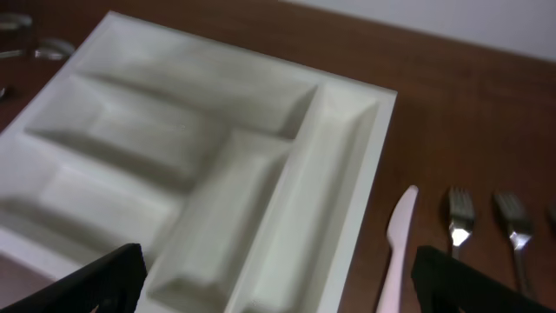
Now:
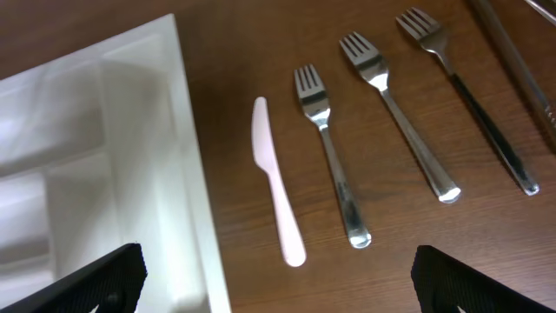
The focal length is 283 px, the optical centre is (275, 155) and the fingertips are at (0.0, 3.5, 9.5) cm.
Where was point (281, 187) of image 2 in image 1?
[400, 267]
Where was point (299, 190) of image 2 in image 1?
[412, 280]
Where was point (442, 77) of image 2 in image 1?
out of view
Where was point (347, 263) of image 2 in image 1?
out of view
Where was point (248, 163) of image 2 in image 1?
[380, 228]
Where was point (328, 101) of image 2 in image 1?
[470, 228]
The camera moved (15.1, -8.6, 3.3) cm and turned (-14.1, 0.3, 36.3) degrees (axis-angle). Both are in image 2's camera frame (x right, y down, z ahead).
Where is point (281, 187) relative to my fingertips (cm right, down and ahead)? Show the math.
In image 1: (400, 267)
Lens distortion: small
Corrected for the turn = (400, 267) rotated by (14.1, -0.3, -36.3) degrees = (415, 106)
Shift in x = 415 − 281 = 134 px
Pixels from centre = 415 − 275 = 140 px
Depth = (focal length × move right − pixels from centre × move ahead) / shift = (283 × 15.1 − 140 × 3.3) / 134 = (4273.3 − 462) / 134 = 3811.3 / 134 = 28.4 cm
Right of the camera = (x − centre x) × depth / focal length = (281 − 275) × 28.4 / 283 = 0.6 cm
Down from the camera = (y − centre y) × depth / focal length = (187 − 155) × 28.4 / 283 = 3.2 cm
From the fingertips = (right, down, depth) − fingertips = (0.6, 3.2, 28.4) − (0.0, 3.5, 9.5) = (0.6, -0.3, 18.9) cm
Between the fingers? no
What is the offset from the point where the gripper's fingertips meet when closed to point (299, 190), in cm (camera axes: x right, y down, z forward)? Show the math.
In image 1: (412, 280)
Lens distortion: small
Corrected for the turn = (412, 280) rotated by (14.1, -0.3, -36.3) degrees = (430, 110)
Shift in x = 430 − 299 = 131 px
Pixels from centre = 430 − 275 = 155 px
Depth = (focal length × move right − pixels from centre × move ahead) / shift = (283 × 15.1 − 155 × 3.3) / 131 = (4273.3 − 511.5) / 131 = 3761.8 / 131 = 28.7 cm
Right of the camera = (x − centre x) × depth / focal length = (299 − 275) × 28.7 / 283 = 2.4 cm
Down from the camera = (y − centre y) × depth / focal length = (190 − 155) × 28.7 / 283 = 3.5 cm
From the fingertips = (right, down, depth) − fingertips = (2.4, 3.5, 28.7) − (0.0, 3.5, 9.5) = (2.4, 0.0, 19.2) cm
Between the fingers? no
